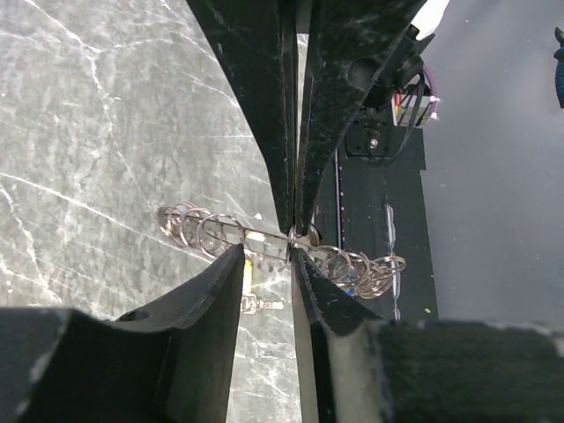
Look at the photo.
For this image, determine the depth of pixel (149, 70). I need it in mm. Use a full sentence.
From the viewpoint of this photo, pixel (149, 70) is 501 millimetres away.

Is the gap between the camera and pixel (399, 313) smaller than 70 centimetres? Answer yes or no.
Yes

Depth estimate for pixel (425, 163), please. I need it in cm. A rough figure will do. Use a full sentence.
Pixel (425, 163) has a depth from the camera of 49 centimetres.

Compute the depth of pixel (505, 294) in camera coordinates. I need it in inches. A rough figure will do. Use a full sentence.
The camera sees pixel (505, 294) at a depth of 17 inches.

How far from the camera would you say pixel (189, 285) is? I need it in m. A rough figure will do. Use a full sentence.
From where the picture was taken, pixel (189, 285) is about 0.10 metres away.

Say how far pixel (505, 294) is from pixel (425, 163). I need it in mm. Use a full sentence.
The Euclidean distance from pixel (505, 294) to pixel (425, 163) measures 200 millimetres.

